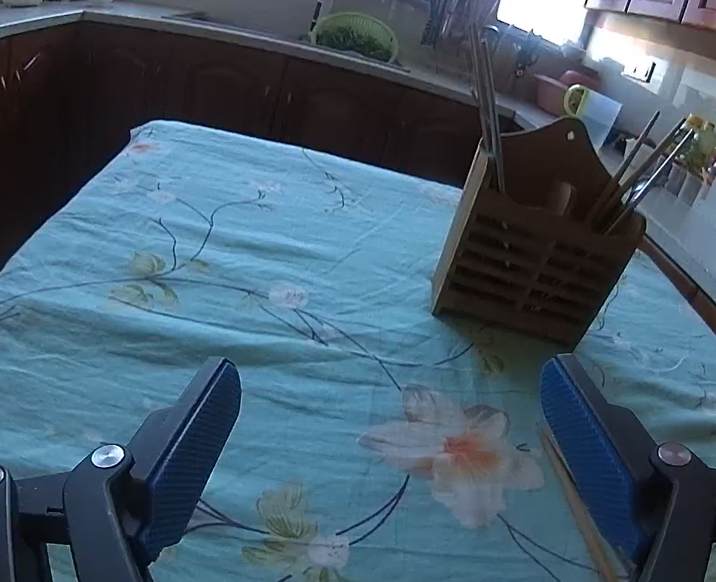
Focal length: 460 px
How far off is the floral teal tablecloth at (233, 265) from whoever took this picture (centimeters)? Digits only.
Answer:
39.2
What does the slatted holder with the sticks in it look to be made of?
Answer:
Wood or bamboo
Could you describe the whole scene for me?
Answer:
A gripper with two blue-padded fingers reaches over a table covered with a light blue floral cloth. A slatted holder with chopsticks or similar utensils stands on the cloth, and a thin stick lies near the right finger. Behind it are dark cabinets and a counter with a green basket of leafy greens and other items.
How far off is the wooden slatted utensil holder at (538, 254) from whoever took this picture (centimeters)? Digits only.
Answer:
37.7
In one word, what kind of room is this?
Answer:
Kitchen
What distance is the green colander at (358, 35) from the camera at (centimeters)? Digits only.
Answer:
151.1
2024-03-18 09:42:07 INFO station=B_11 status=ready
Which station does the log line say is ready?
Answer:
B_11
